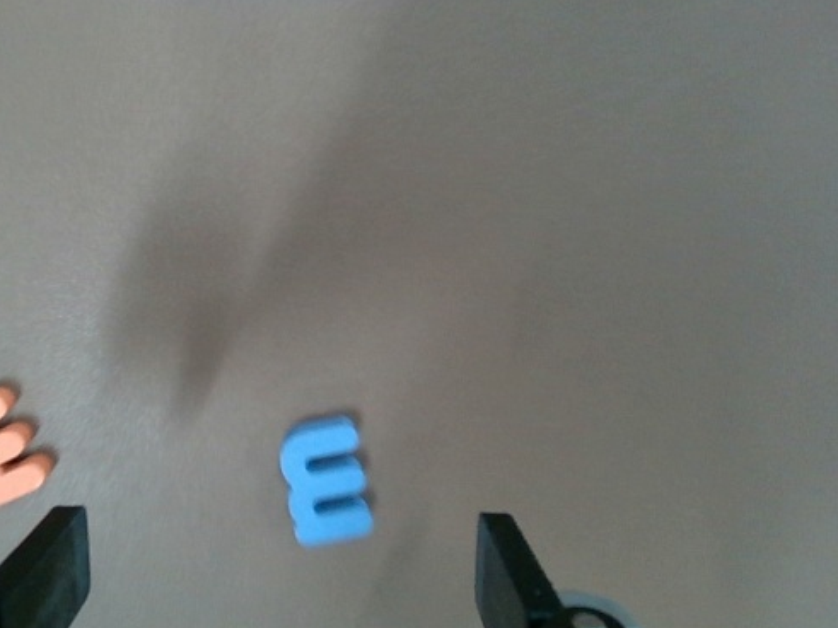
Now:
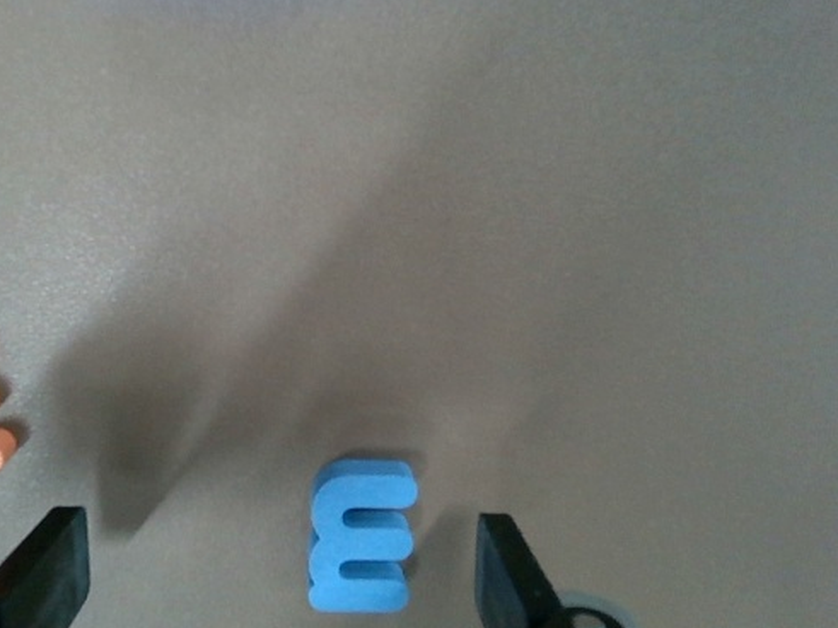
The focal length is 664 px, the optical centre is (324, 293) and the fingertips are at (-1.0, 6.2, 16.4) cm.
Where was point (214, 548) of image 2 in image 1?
[215, 516]
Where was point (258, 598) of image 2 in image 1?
[260, 546]
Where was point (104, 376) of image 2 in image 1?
[106, 399]
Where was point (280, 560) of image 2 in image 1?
[270, 513]
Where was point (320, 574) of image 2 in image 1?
[300, 516]
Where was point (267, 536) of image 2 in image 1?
[255, 496]
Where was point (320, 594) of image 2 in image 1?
[303, 532]
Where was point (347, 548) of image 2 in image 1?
[315, 491]
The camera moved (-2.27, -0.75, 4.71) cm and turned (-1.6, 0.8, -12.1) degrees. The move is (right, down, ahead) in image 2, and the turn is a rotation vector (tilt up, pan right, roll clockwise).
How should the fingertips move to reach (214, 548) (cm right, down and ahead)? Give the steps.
Match in image 1: (215, 516)
Lens distortion: small
Corrected for the turn = (215, 516) rotated by (1.6, -0.8, 12.1) degrees = (164, 468)
Shift in y = 468 - 548 = -80 px
Pixels from centre = 468 - 293 = 175 px
Depth = (focal length × move down - pixels from centre × move ahead) / shift = (664 × (-0.75) - 175 × 4.71) / (-80) = (-498 - 824.25) / (-80) = -1322.25 / (-80) = 16.5 cm
Right of the camera = (x - centre x) × depth / focal length = (214 - 324) × 16.5 / 664 = -2.7 cm
Down from the camera = (y - centre y) × depth / focal length = (548 - 293) × 16.5 / 664 = 6.3 cm
From the fingertips = (right, down, depth) - fingertips = (-2.7, 6.3, 16.5) - (-1.0, 6.2, 16.4) = (-1.7, 0.1, 0.1) cm
Would the fingertips close on that exact spot? yes
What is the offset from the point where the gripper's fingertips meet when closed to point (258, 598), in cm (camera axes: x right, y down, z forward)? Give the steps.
Match in image 1: (260, 546)
Lens distortion: small
Corrected for the turn = (260, 546) rotated by (1.6, -0.8, 12.1) degrees = (202, 506)
Shift in y = 506 - 598 = -92 px
Pixels from centre = 506 - 293 = 213 px
Depth = (focal length × move down - pixels from centre × move ahead) / shift = (664 × (-0.75) - 213 × 4.71) / (-92) = (-498 - 1003.23) / (-92) = -1501.23 / (-92) = 16.3 cm
Right of the camera = (x - centre x) × depth / focal length = (258 - 324) × 16.3 / 664 = -1.6 cm
Down from the camera = (y - centre y) × depth / focal length = (598 - 293) × 16.3 / 664 = 7.5 cm
From the fingertips = (right, down, depth) - fingertips = (-1.6, 7.5, 16.3) - (-1.0, 6.2, 16.4) = (-0.6, 1.3, -0.1) cm
Would the fingertips close on that exact spot? maybe
